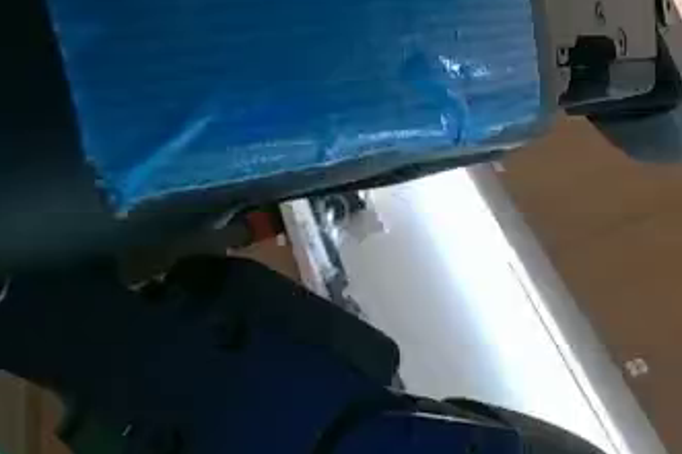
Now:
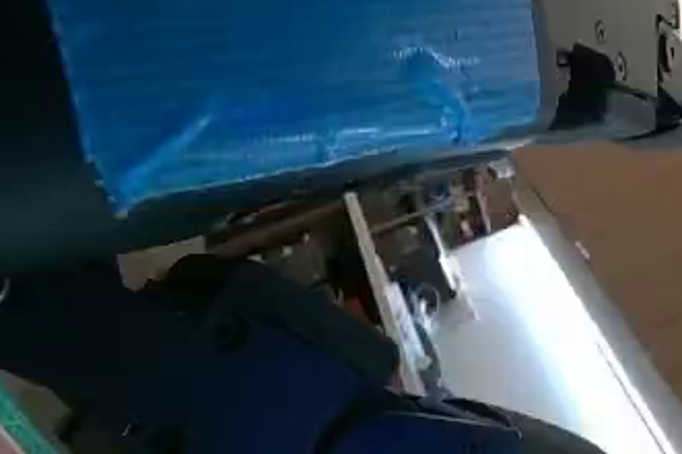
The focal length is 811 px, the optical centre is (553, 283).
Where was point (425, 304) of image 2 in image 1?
[332, 213]
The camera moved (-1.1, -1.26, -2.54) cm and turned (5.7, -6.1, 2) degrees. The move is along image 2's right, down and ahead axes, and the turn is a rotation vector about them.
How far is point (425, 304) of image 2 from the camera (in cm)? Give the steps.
Match in image 1: (332, 213)
Lens distortion: small
Without the rotation = (332, 213) rotated by (-5.7, 6.1, -2) degrees = (422, 301)
Parallax in x = 422 − 425 = -3 px, too small to triangulate
Depth ≈ 327.8 cm
